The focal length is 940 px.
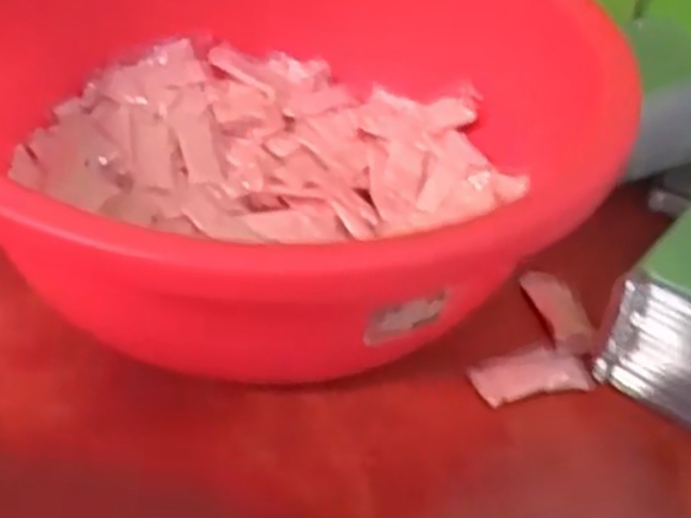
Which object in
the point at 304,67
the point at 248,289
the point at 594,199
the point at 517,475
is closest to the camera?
the point at 248,289

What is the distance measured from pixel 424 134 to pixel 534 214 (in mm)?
199

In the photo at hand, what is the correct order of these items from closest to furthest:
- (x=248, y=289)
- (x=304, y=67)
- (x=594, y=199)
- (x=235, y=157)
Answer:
(x=248, y=289) < (x=594, y=199) < (x=235, y=157) < (x=304, y=67)

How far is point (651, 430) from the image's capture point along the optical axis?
16.33 inches

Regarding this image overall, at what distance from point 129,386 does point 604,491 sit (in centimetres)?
21.2

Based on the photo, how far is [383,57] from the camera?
53.7 centimetres

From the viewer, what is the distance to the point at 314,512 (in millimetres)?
379

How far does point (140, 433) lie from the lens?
16.03 inches

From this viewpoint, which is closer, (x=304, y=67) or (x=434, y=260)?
(x=434, y=260)

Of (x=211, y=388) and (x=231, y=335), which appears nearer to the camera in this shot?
(x=231, y=335)

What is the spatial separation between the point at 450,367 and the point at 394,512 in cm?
7.8

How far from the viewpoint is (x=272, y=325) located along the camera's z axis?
0.341 meters

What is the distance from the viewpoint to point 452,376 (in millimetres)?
427

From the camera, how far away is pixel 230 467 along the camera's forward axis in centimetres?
39.3

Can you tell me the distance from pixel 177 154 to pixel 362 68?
119mm

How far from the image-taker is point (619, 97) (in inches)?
16.43

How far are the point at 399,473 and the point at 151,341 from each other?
11.7 centimetres

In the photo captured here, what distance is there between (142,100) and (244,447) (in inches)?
8.53

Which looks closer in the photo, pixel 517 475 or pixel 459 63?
pixel 517 475

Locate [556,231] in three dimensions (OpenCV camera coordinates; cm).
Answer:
(7.7, -1.0, 34.0)

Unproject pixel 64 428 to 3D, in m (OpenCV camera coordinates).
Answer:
(-0.121, 0.074, 0.409)

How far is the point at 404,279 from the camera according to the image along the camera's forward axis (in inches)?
12.69

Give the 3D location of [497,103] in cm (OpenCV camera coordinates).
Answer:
(7.9, -8.1, 49.4)
